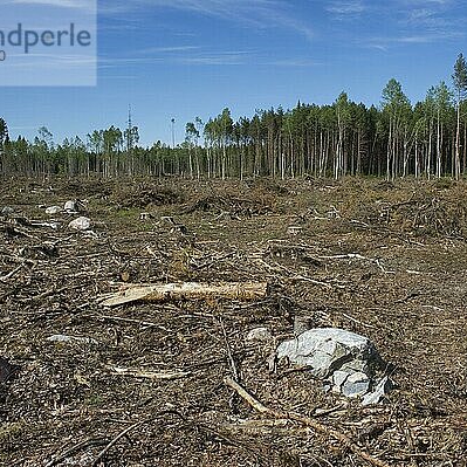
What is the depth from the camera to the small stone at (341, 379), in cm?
517.2
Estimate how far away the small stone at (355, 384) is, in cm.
508.2
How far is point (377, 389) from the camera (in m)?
4.988
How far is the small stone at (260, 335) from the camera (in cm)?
649.2
